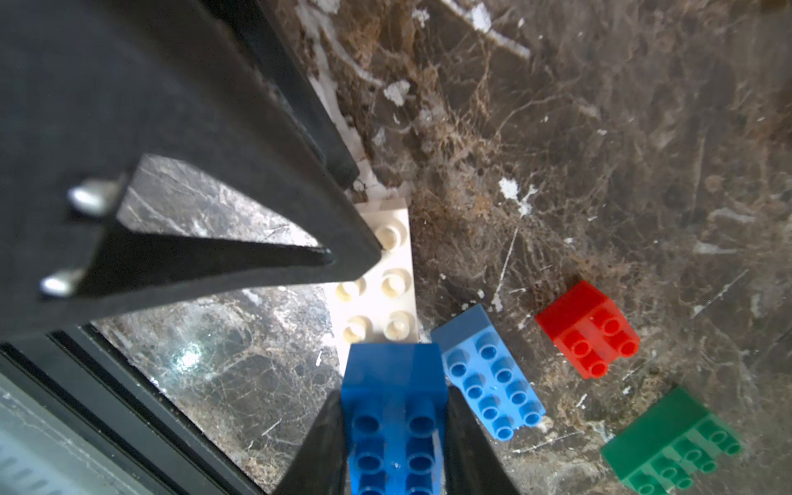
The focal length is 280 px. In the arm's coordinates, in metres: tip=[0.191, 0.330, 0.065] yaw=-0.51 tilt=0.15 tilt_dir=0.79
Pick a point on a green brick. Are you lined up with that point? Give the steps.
Green brick: pixel (672, 442)
Going straight down, the gripper lands at: (396, 405)
Error right in the image: about 0.163 m
Error up in the image: about -0.074 m
Image right, in the arm's axes = (cos(yaw), sin(yaw)) = (cos(-0.51), sin(-0.51)) = (0.873, -0.488)
Image up, in the arm's axes = (-sin(yaw), cos(yaw)) = (0.488, 0.873)
Move = error right * image right + error up * image up = 0.163 * (0.873, -0.488) + (-0.074) * (0.488, 0.873) = (0.106, -0.144) m
New position = tip + move = (0.191, 0.330) + (0.106, -0.144) = (0.297, 0.186) m
Distance to move = sqrt(0.106^2 + (-0.144)^2) = 0.179 m
Lined up (within 0.02 m)? 0.179 >= 0.02, so no
